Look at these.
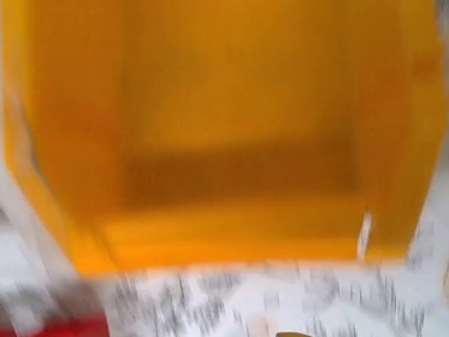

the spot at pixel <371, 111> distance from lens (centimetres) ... 19
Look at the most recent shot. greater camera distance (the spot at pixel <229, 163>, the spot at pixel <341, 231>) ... spot at pixel <229, 163>
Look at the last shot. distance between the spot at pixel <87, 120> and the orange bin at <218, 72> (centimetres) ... 6
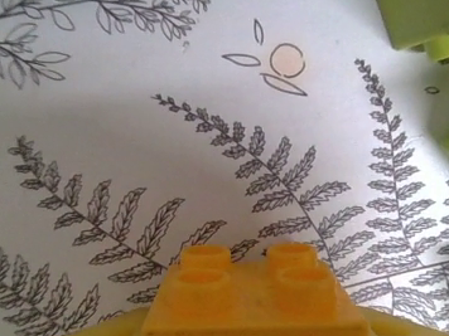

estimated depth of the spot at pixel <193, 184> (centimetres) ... 10
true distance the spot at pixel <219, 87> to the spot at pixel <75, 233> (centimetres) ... 4
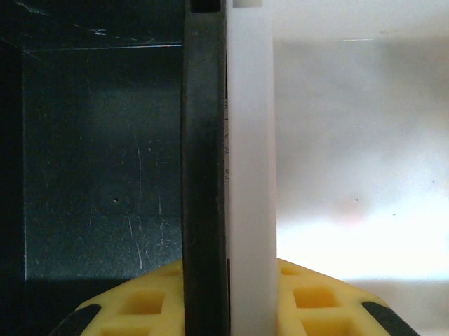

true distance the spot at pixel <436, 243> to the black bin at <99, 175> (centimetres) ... 17
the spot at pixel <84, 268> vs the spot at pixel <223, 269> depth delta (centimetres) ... 8
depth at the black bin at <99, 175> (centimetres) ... 14
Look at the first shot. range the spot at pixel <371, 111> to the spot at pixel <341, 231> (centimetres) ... 5
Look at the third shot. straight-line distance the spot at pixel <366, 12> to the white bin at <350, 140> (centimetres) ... 6
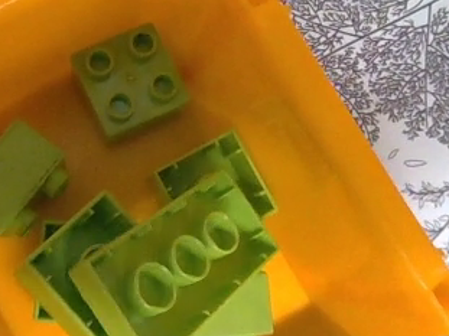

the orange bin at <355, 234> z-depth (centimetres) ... 16
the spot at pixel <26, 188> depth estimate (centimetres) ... 16
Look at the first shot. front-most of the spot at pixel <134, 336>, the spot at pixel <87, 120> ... spot at pixel <87, 120>
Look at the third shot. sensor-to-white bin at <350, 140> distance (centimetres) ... 13
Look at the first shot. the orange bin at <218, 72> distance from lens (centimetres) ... 20
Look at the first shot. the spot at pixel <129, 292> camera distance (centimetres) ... 21
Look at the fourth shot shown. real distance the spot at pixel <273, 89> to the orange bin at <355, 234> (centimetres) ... 4
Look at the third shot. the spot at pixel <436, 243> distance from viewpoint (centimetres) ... 13
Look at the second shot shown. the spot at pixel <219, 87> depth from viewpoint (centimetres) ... 10
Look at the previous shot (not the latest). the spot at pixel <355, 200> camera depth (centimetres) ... 13
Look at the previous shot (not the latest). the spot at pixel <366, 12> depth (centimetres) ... 12
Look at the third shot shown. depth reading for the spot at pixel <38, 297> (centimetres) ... 14
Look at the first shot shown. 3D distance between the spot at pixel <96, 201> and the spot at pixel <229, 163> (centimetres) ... 6
